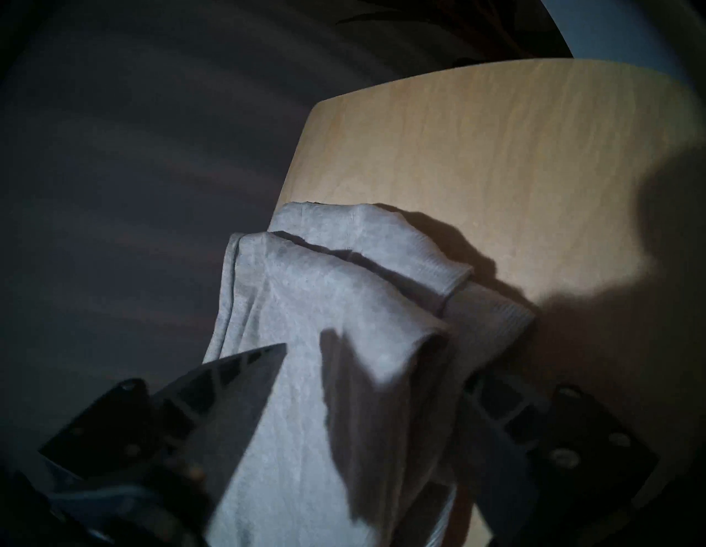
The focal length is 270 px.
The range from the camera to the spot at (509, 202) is 3.8 in.
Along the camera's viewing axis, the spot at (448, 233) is 4.5 in out.
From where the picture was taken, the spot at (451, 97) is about 5.0 in away.
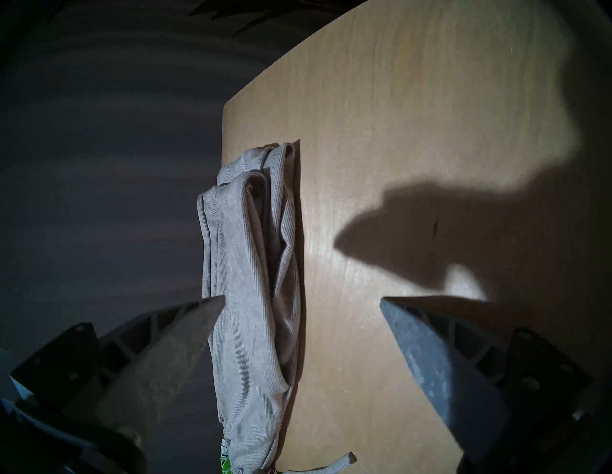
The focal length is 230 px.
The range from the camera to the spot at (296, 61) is 6.9 in.
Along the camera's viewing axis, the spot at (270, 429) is 9.1 in out.
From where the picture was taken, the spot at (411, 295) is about 4.2 in away.
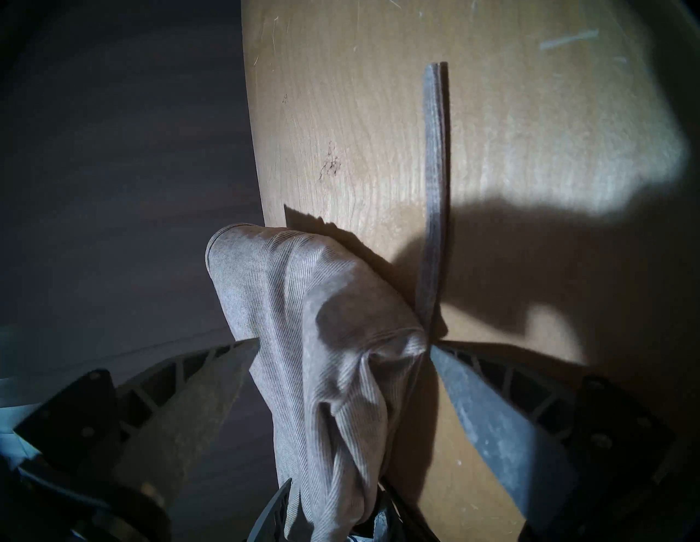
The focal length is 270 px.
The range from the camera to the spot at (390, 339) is 4.2 in.
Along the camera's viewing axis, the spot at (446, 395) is 4.8 in out.
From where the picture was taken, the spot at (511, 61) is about 2.4 in away.
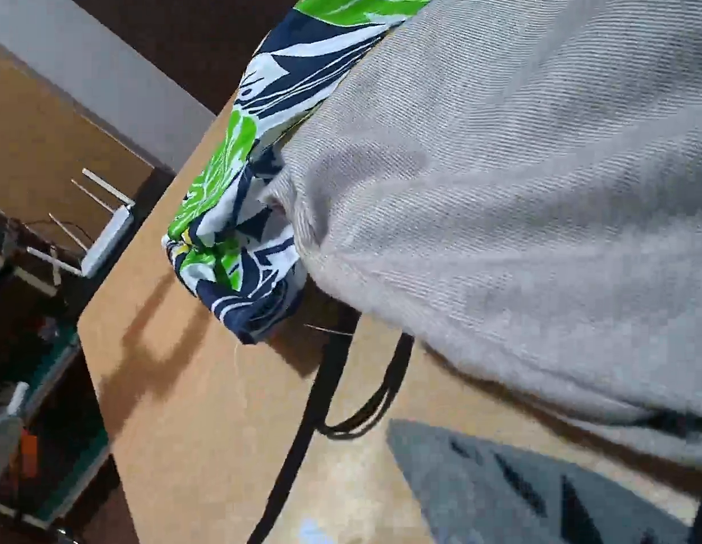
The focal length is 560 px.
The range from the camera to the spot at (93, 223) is 76.6 in.
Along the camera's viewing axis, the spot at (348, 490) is 10.2 in out.
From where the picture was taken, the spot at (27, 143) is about 69.8 in away.
